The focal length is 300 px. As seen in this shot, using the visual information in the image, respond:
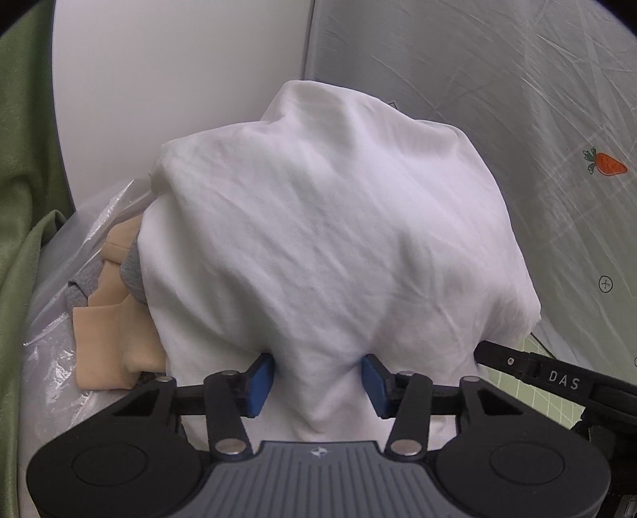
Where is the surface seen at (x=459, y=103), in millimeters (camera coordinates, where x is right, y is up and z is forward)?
(183, 240, 294)

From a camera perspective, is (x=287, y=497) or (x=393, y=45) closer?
(x=287, y=497)

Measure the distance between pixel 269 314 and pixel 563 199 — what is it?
0.392 meters

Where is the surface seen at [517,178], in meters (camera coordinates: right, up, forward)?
(0.263, 0.145, 0.303)

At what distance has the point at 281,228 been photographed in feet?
0.435

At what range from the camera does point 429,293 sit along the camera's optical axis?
0.468ft

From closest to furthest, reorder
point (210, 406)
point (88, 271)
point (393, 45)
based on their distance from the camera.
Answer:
point (210, 406)
point (88, 271)
point (393, 45)

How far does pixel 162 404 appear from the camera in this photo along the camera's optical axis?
7.3 cm

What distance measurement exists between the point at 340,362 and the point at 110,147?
1.010ft

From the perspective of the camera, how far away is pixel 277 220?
133 millimetres

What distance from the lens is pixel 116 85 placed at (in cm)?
18.5

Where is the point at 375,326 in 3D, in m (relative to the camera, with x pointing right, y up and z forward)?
(0.028, -0.019, 0.143)

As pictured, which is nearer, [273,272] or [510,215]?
[273,272]

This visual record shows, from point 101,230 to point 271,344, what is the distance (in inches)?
9.63

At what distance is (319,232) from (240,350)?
7.1cm

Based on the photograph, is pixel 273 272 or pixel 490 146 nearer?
pixel 273 272

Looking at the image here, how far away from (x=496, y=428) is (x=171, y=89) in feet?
1.227

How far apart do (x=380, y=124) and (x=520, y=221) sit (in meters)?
0.302

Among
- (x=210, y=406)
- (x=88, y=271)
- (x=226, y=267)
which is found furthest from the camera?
(x=88, y=271)

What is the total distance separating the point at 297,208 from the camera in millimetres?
134

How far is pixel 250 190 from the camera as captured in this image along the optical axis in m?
0.134

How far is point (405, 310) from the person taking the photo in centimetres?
14.4

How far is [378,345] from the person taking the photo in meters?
0.146
